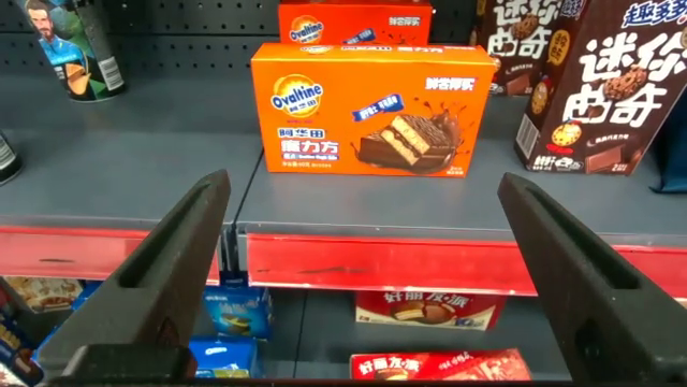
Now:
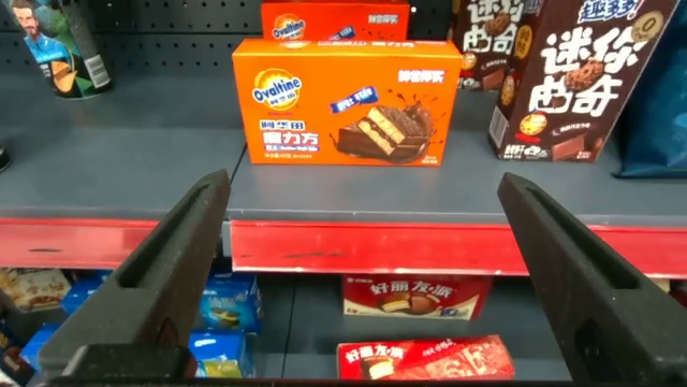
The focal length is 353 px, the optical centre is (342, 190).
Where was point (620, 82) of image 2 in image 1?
[665, 91]
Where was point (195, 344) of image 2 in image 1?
[206, 352]
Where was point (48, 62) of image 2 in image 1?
[63, 65]
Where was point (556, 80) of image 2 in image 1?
[594, 88]
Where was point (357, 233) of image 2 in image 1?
[380, 249]
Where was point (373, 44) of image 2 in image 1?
[399, 50]
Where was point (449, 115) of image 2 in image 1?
[477, 125]
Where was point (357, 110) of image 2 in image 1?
[381, 118]
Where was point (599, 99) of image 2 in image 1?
[640, 109]
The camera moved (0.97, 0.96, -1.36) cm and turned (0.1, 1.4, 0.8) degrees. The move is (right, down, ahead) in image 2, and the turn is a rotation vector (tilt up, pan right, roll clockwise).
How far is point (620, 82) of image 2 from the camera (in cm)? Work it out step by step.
Same point in image 1: (665, 91)
Lens distortion: small
Without the rotation = (665, 91) rotated by (-0.1, -1.4, -0.8) degrees = (648, 89)
Disparity in x = 648 − 620 = 28 px
Pixels from centre = 648 − 342 = 306 px
Depth = (focal length × move right − pixels from centre × move ahead) / disparity = (353 × 0.97 − 306 × (-1.36)) / 28 = (342.41 − (-416.16)) / 28 = 758.57 / 28 = 27.1 cm
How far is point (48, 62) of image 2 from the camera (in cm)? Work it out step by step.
Same point in image 1: (63, 65)
Lens distortion: small
Without the rotation = (63, 65) rotated by (-0.1, -1.4, -0.8) degrees = (47, 67)
Disparity in y = 67 − 62 = 5 px, too small to triangulate
Depth by eye ≈ 39.1 cm
